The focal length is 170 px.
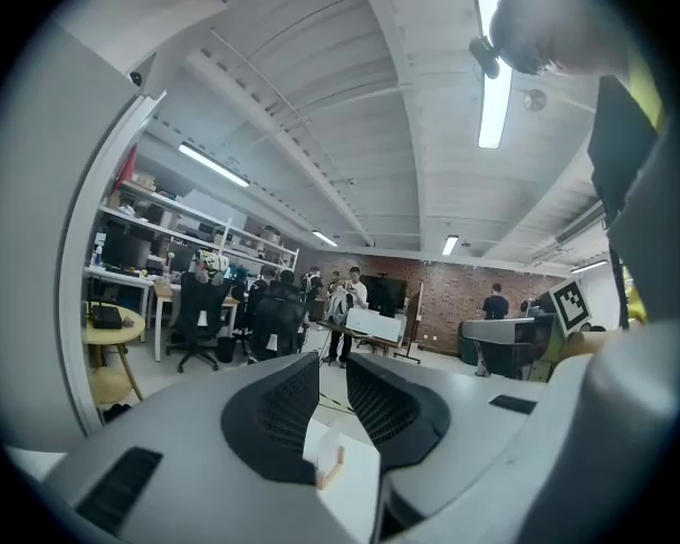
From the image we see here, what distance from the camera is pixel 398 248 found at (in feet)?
16.889

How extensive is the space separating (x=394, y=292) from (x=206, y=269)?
3.912 metres

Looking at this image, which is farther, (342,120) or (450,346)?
(450,346)

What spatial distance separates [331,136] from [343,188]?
1.087m

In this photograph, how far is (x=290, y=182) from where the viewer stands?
112.85 inches

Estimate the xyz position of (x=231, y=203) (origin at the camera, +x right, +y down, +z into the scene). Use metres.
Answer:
(-2.323, -1.461, 3.105)

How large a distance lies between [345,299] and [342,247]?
11.649 ft

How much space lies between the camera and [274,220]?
405.6 centimetres

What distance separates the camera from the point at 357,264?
212.85 inches

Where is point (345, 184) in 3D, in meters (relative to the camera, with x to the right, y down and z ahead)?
(0.100, -1.480, 2.678)

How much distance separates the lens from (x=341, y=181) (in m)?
2.602

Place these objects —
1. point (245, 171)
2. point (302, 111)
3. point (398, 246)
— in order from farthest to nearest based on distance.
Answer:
point (398, 246), point (245, 171), point (302, 111)

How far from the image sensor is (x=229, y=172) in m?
1.958

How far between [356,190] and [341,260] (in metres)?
3.094

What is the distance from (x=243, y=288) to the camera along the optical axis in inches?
82.92

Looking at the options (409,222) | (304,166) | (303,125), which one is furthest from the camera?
(409,222)

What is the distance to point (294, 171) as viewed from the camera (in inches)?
99.36

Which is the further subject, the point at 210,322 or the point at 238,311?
the point at 238,311

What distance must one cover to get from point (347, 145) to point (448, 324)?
4.579 m

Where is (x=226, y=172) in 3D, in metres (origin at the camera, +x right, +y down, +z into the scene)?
(-1.639, -1.434, 1.942)

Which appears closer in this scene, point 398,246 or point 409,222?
point 409,222

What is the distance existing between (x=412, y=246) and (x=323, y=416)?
14.900ft

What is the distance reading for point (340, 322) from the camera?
2.170 meters
